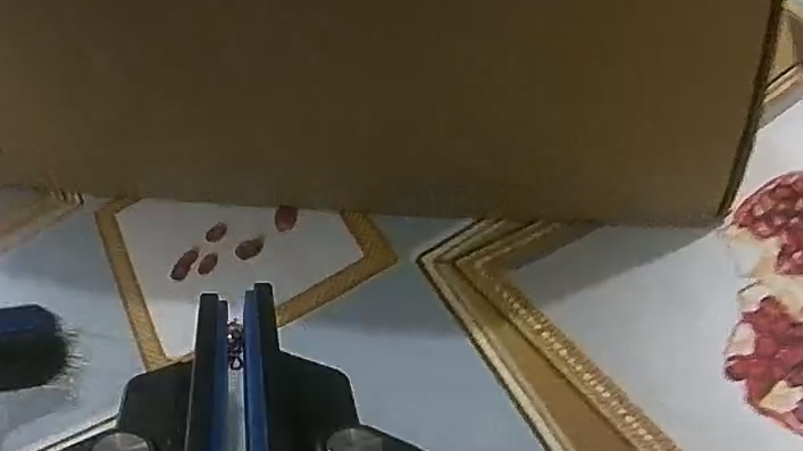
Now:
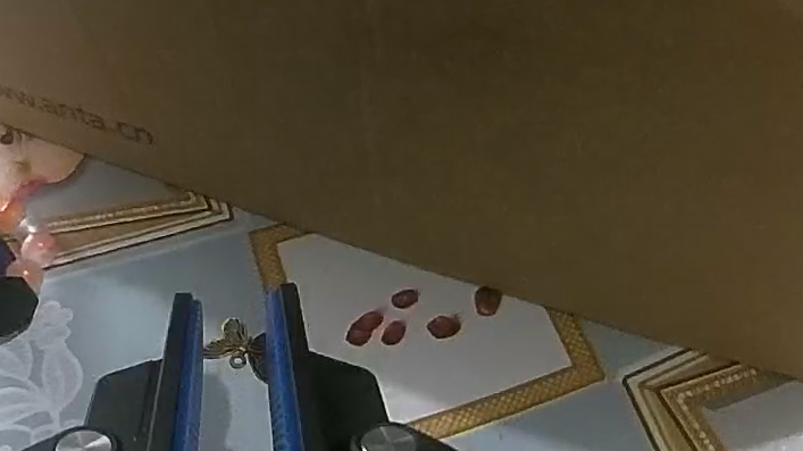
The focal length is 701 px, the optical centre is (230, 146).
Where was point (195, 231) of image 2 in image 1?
[55, 222]
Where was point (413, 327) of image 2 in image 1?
[224, 255]
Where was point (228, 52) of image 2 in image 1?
[0, 68]
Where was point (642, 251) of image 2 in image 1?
[361, 135]
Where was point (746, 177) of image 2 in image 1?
[385, 39]
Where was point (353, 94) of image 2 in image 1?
[84, 73]
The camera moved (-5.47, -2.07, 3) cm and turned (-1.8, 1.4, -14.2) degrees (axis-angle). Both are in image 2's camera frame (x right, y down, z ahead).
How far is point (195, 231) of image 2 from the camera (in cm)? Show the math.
Same point in image 1: (55, 222)
Lens distortion: small
Corrected for the turn = (55, 222) rotated by (1.8, -1.4, 14.2) degrees = (27, 153)
Shift in x = 27 - 195 = -168 px
Pixels from centre = 27 - 230 = -203 px
Depth = (focal length × move right - pixels from centre × move ahead) / shift = (701 × (-5.47) - (-203) × 3) / (-168) = (-3834.47 - (-609)) / (-168) = -3225.47 / (-168) = 19.2 cm
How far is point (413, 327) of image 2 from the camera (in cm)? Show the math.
Same point in image 1: (224, 255)
Lens distortion: too large to triangulate
Estimated depth ≈ 15.5 cm
